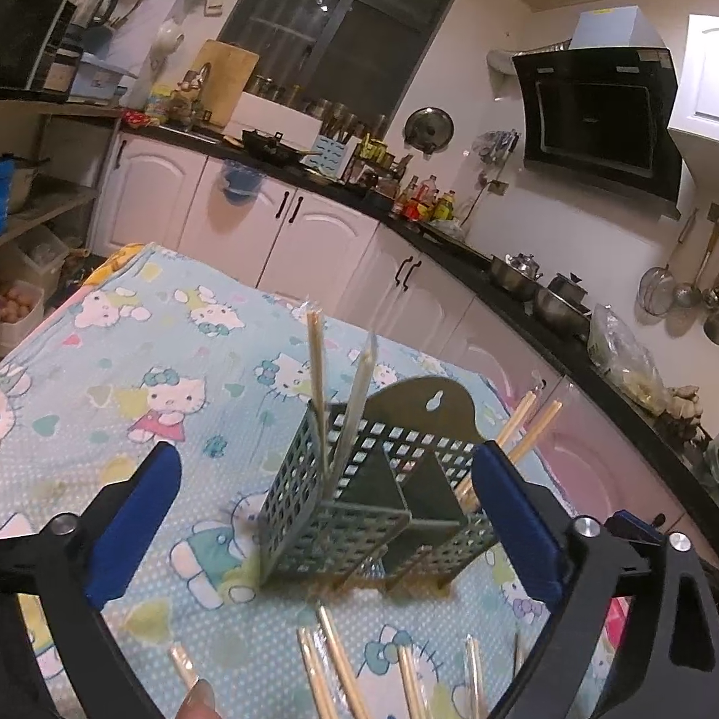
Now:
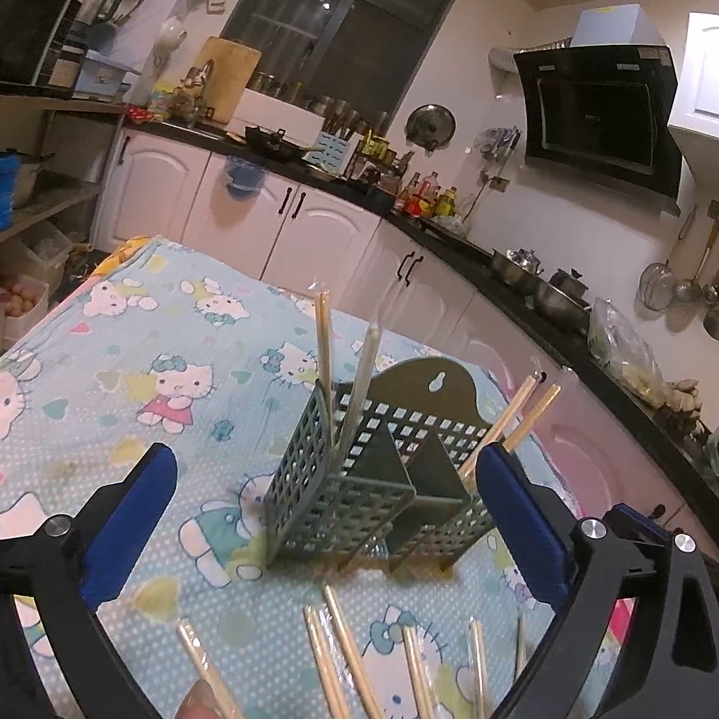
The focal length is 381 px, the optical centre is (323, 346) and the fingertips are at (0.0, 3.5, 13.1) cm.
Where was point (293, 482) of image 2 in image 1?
[286, 505]
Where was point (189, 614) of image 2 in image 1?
[181, 636]
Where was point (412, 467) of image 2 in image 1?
[408, 486]
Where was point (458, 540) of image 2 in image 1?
[455, 559]
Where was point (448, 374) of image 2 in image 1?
[446, 393]
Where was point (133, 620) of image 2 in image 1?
[126, 642]
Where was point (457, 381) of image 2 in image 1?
[455, 400]
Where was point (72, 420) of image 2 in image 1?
[62, 436]
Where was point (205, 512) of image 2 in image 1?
[196, 533]
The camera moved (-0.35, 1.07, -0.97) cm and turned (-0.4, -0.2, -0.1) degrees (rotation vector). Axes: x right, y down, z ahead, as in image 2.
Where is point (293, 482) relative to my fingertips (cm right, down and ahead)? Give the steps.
Match in image 1: (286, 505)
Lens distortion: too large to triangulate
Depth ≈ 24.1 cm
Right of the camera ≈ -2.0 cm
Down from the camera ≈ 9.1 cm
Offset = (right, down, depth) - fingertips = (-2.0, 9.1, 24.1) - (0.0, 3.5, 13.1) = (-2.0, 5.6, 11.0) cm
Between the fingers? no
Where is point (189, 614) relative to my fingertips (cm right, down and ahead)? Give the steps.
Match in image 1: (181, 636)
Lens distortion: too large to triangulate
Depth ≈ 18.1 cm
Right of the camera ≈ -8.3 cm
Down from the camera ≈ 16.6 cm
Offset = (right, down, depth) - fingertips = (-8.3, 16.6, 18.1) - (0.0, 3.5, 13.1) = (-8.3, 13.1, 5.0) cm
Between the fingers? no
